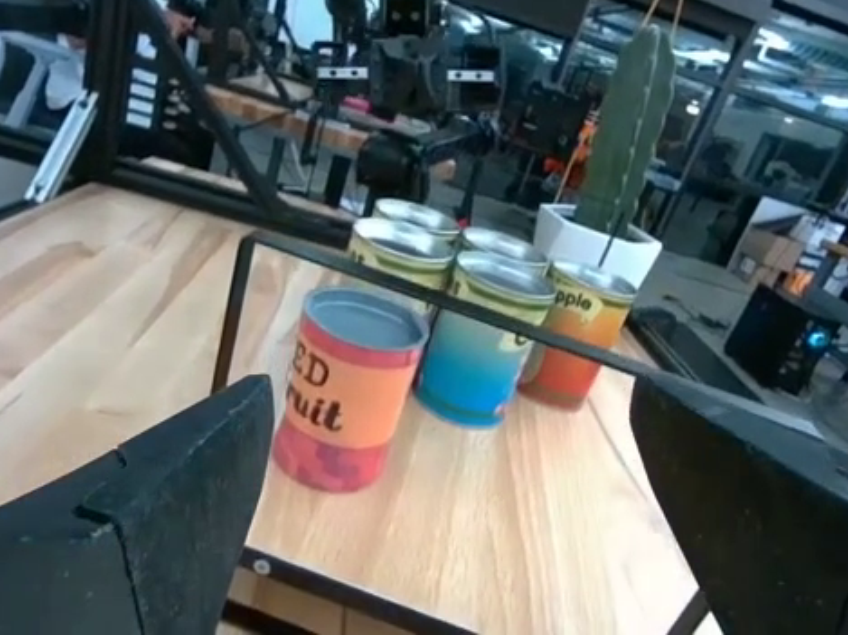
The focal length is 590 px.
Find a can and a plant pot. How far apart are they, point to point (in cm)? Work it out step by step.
Can: at (362, 337), depth ≈ 26.2 cm
Plant pot: at (566, 239), depth ≈ 63.0 cm
Offset across the image ≈ 20.7 cm
Depth offset = 63.0 − 26.2 = 36.8 cm
Total distance = √(offset across the image² + depth offset²) = √(20.7² + 36.8²) = 42.2 cm
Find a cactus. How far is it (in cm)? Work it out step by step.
Pixel: (639, 94)
Opposite edges: (596, 228), (659, 30)
Size in pixels = √((659 − 596)² + (228 − 30)²) = 208 px
Actual size ≈ 20.4 cm
Distance = focal length × actual size ÷ size in pixels = 590 × 20.4 ÷ 208 = 57.9 cm
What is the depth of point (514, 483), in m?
0.399
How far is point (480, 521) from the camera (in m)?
0.352
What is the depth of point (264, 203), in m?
0.733
